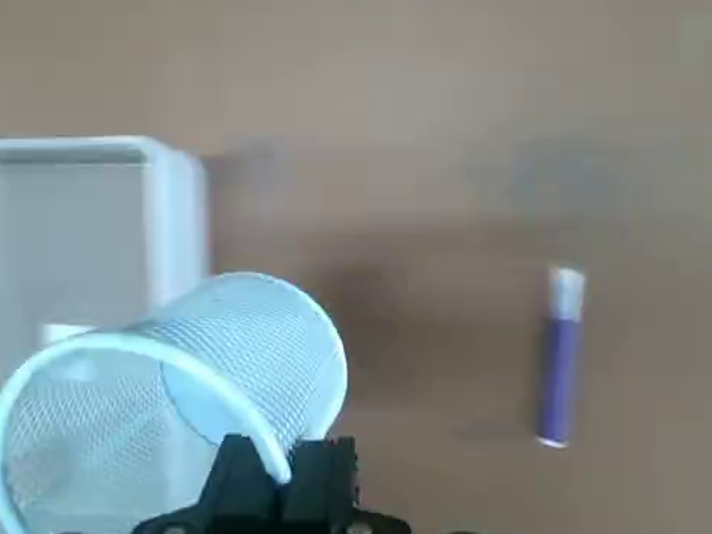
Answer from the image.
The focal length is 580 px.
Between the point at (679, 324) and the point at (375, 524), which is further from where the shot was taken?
The farther one is the point at (679, 324).
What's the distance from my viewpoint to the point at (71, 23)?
Its depth is about 0.397 meters.
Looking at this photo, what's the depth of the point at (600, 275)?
I'd say 0.413 meters.
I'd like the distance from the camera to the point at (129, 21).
0.396 meters or so.
